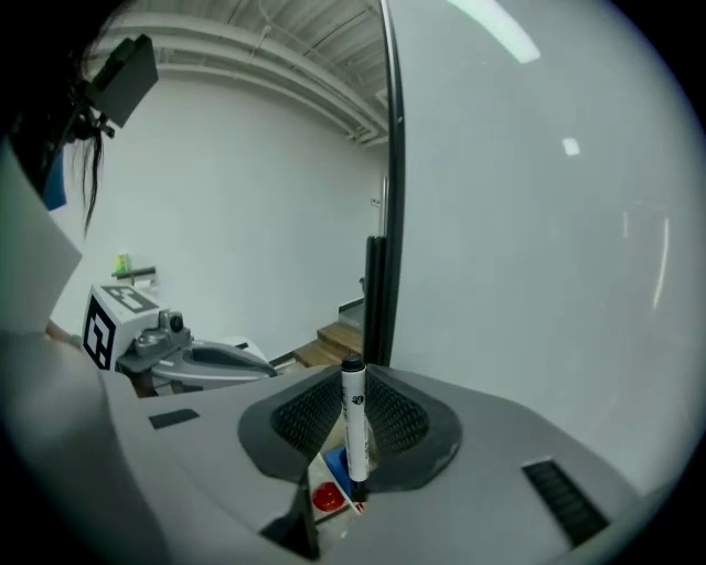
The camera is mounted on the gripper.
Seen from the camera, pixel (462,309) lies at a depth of 11.0 cm.
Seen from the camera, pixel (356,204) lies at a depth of 202.0 cm.
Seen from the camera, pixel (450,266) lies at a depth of 11.6 cm.
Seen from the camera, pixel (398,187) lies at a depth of 14.6 cm.
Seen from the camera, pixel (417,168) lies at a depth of 12.6 cm.
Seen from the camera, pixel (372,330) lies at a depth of 18.1 cm.
